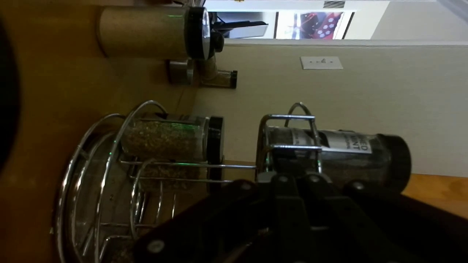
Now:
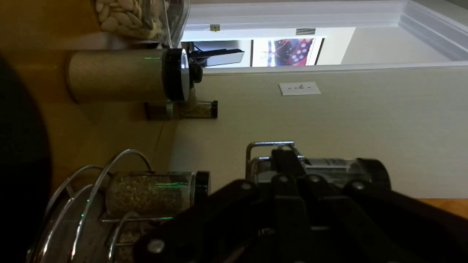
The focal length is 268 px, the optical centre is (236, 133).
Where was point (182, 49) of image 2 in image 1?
[204, 9]
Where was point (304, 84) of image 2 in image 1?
[327, 58]
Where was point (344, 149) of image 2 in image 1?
[361, 124]
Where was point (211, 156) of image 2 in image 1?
[228, 125]
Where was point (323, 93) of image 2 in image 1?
[345, 68]
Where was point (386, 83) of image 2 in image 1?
[414, 60]
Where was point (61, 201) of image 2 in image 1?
[92, 143]
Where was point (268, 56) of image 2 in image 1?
[293, 31]
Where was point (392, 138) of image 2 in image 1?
[413, 117]
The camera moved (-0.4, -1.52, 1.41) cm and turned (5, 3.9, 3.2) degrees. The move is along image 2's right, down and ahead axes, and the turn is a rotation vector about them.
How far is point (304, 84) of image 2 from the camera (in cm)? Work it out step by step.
In image 1: (327, 58)
Lens distortion: small
Without the rotation = (327, 58) rotated by (-5, -3.9, -3.2) degrees = (302, 80)
Disparity in y = 80 − 84 = -4 px, too small to triangulate
Estimated depth ≈ 77.3 cm
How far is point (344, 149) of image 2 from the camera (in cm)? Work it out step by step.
In image 1: (361, 124)
Lens distortion: small
Without the rotation = (361, 124) rotated by (-5, -3.9, -3.2) degrees = (339, 141)
Disparity in y = 141 − 149 = -8 px, too small to triangulate
Estimated depth ≈ 57.4 cm
